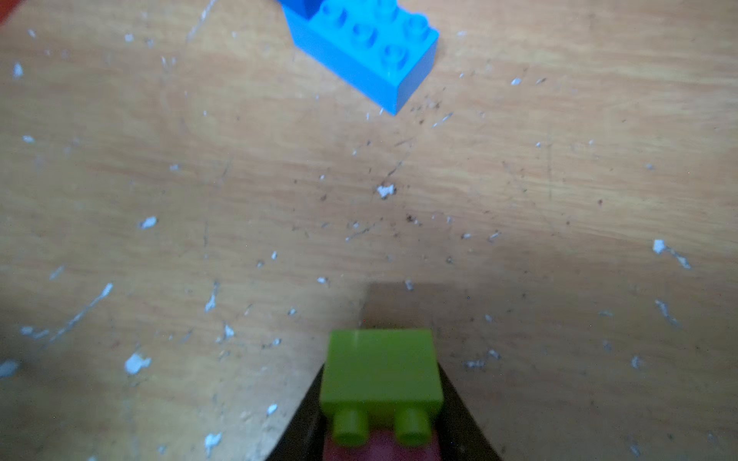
Prompt: Checking: how far is the surface at column 378, row 130 from my camera right now?
(1) 18 cm
(2) 12 cm
Response: (2)

Prompt: Checking: how far is the surface at column 110, row 38 from my camera right now?
(1) 13 cm
(2) 6 cm
(3) 29 cm
Response: (1)

Prompt: Checking: how far is the surface at column 555, row 300 from my camera right now?
(1) 7 cm
(2) 10 cm
Response: (2)

